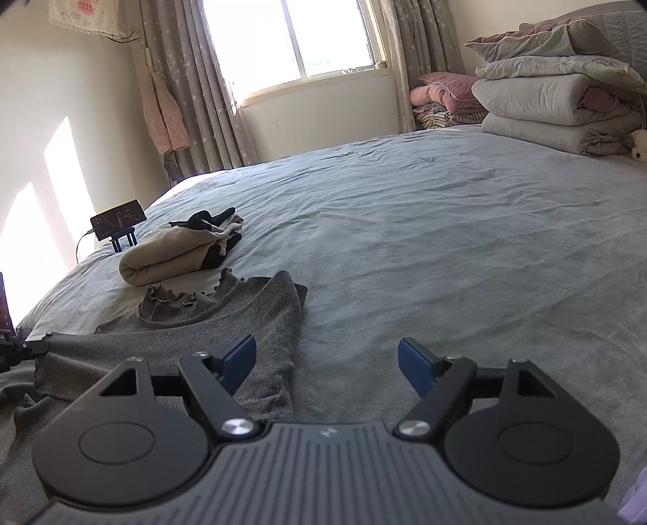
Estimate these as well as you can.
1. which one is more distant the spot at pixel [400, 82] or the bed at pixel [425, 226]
the spot at pixel [400, 82]
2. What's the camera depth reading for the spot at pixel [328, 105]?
212 centimeters
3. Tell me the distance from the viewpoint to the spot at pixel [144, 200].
194 centimeters
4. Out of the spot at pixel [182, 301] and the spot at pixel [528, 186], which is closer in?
the spot at pixel [182, 301]
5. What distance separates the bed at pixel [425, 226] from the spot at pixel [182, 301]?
31 centimeters
